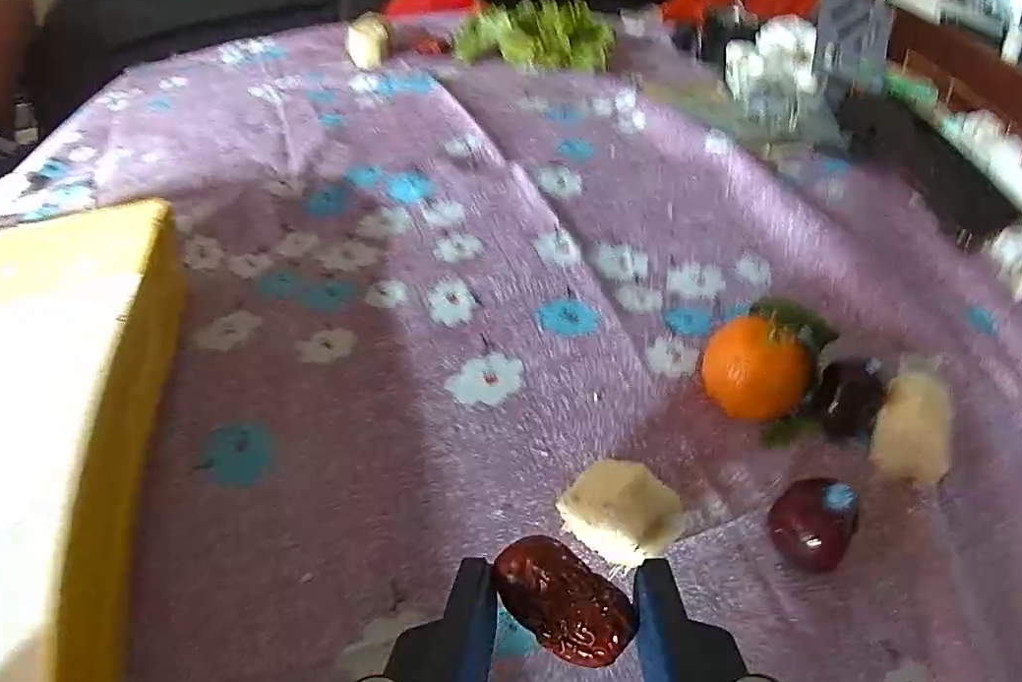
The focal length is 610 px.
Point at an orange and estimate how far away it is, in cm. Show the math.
Position in the image: (757, 372)
Endpoints: (732, 416), (778, 324)
Size in the image = √((778 - 732)² + (416 - 324)²) = 103 px
True size ≈ 3.4 cm
Distance = focal length · true size / size in the image = 610 · 3.4 / 103 = 20.1 cm
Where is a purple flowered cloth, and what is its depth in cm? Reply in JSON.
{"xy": [462, 287], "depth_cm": 23.2}
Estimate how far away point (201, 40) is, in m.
0.972
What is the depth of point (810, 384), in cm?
19.4
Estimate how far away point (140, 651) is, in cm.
12.7
